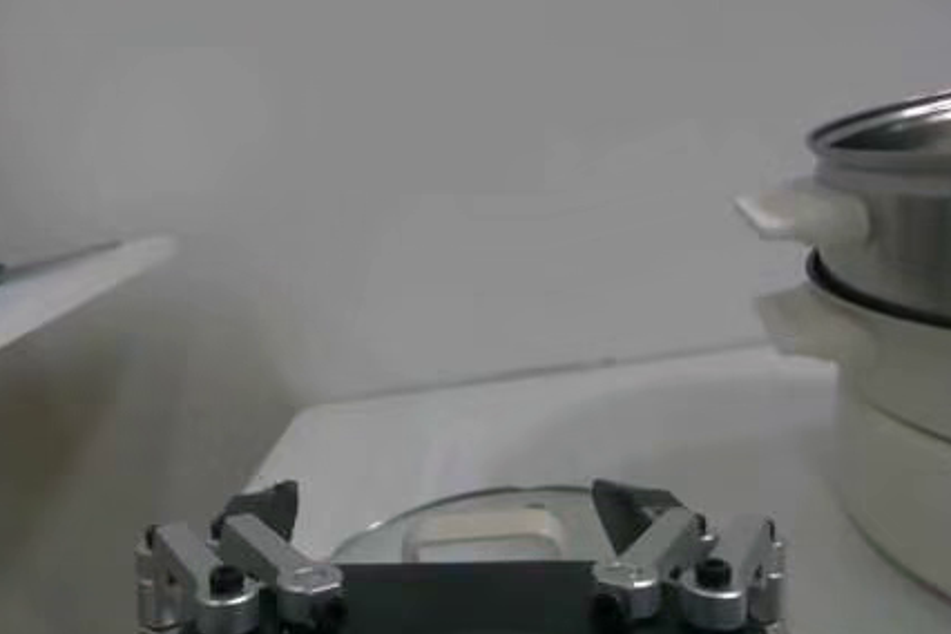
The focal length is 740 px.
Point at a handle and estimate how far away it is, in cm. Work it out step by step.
Pixel: (807, 213)
Opposite edges: (740, 213), (867, 213)
Apparent size = 867 − 740 = 127 px
Real size ≈ 5.8 cm
Depth = focal length × real size ÷ apparent size = 740 × 5.8 ÷ 127 = 33.8 cm
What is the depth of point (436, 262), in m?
0.726
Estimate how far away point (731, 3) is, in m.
0.619
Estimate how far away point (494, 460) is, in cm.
58.5
